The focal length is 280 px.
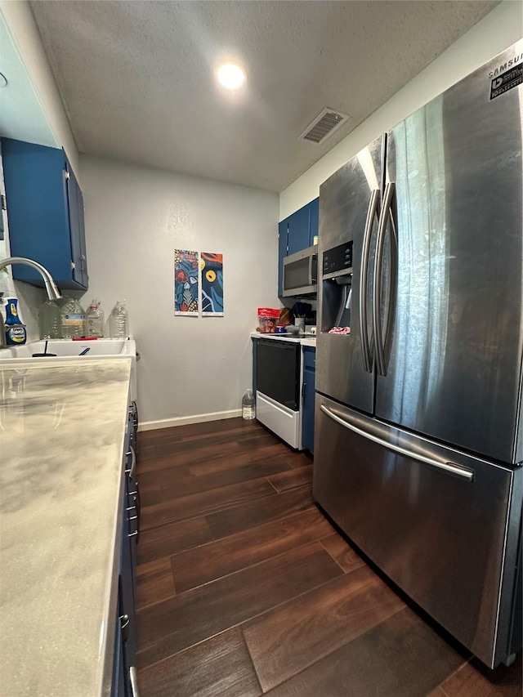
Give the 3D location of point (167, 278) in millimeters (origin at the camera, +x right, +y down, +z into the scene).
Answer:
(-907, -682, 2709)

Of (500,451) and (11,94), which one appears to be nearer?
(500,451)

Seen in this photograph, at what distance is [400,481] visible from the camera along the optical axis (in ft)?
3.50

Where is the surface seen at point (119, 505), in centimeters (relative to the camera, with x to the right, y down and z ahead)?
(-16, 17, 31)

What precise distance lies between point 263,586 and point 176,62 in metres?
2.62

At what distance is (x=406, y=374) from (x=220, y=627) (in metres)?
1.12

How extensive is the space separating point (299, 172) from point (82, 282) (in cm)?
219

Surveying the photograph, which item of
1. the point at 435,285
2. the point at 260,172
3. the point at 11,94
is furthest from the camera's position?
the point at 260,172

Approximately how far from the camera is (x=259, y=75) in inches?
63.5

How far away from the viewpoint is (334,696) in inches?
32.0

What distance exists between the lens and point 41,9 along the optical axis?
1272 mm

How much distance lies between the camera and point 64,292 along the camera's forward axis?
2.36 meters

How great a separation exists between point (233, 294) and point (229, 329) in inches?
14.9

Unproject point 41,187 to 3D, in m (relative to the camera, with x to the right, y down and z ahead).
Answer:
(-1.35, -0.99, 1.71)

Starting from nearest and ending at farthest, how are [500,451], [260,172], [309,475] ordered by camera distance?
[500,451] < [309,475] < [260,172]

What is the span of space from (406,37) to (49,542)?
2.31 metres

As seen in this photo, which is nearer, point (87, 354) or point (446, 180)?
point (446, 180)

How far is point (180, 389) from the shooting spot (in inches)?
112

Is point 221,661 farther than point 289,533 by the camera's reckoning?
No

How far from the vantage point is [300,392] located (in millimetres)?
2195

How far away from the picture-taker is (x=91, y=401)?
63 cm

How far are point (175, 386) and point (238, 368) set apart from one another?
69 cm

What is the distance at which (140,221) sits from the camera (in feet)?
8.42
